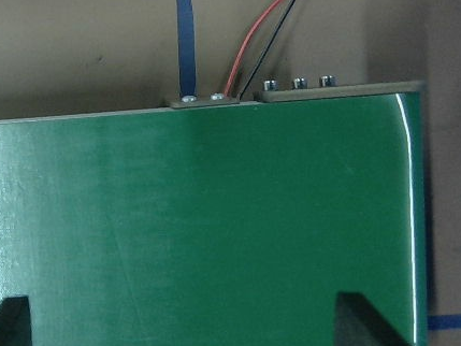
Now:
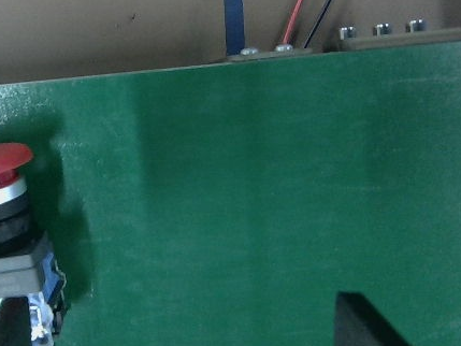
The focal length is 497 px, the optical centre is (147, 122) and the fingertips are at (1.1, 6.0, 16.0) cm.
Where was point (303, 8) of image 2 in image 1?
[245, 54]
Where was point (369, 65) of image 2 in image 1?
[285, 115]
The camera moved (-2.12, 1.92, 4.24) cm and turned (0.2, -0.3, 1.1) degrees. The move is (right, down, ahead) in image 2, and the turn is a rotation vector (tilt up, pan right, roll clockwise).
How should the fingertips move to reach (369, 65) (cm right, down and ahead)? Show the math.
Same point in image 1: (285, 115)
Lens distortion: small
With the camera's turn undone = (285, 115) rotated by (-0.2, 0.3, -1.1) degrees = (288, 114)
Disparity in x = 288 - 369 = -81 px
Pixels from centre = 288 - 147 = 141 px
Depth = (focal length * move right - pixels from centre * move ahead) / disparity = (497 * (-2.12) - 141 * 4.24) / (-81) = (-1053.64 - 597.84) / (-81) = -1651.48 / (-81) = 20.4 cm
Right of the camera = (x - centre x) * depth / focal length = (369 - 147) * 20.4 / 497 = 9.1 cm
Down from the camera = (y - centre y) * depth / focal length = (65 - 122) * 20.4 / 497 = -2.3 cm
From the fingertips = (right, down, depth) - fingertips = (9.1, -2.3, 20.4) - (1.1, 6.0, 16.0) = (8.0, -8.3, 4.4) cm
Would the fingertips close on that exact spot? no
